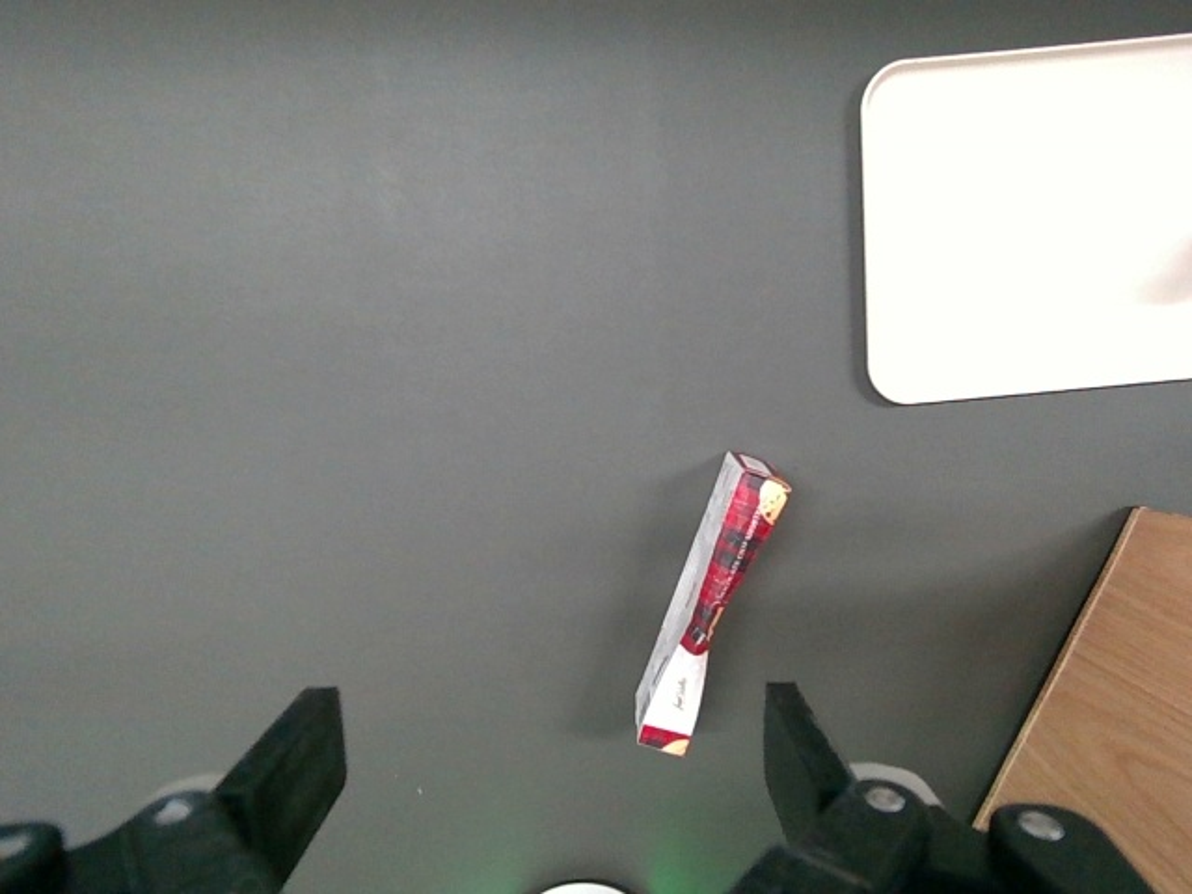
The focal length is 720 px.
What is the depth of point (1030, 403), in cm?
60.8
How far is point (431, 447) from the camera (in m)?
0.608
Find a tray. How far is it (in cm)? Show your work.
Position in the image: (1025, 224)
Edges: (1025, 51), (1032, 391)
Size in the image = √((1032 - 1025)² + (391 - 51)²) = 340 px
Actual size ≈ 26.8 cm
Depth = focal length · actual size / size in the image = 720 · 26.8 / 340 = 56.8 cm
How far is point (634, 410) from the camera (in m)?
0.605
